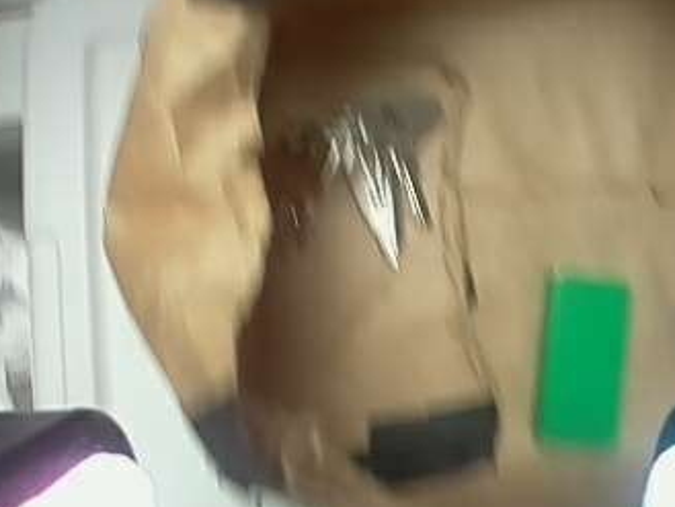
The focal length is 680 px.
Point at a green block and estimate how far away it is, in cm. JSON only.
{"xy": [583, 360], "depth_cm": 24.5}
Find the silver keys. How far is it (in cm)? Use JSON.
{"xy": [374, 167], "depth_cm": 26.2}
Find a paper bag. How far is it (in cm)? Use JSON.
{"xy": [177, 157], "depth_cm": 15.9}
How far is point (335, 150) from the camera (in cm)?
26.3
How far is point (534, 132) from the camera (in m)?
0.264
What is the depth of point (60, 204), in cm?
26.8
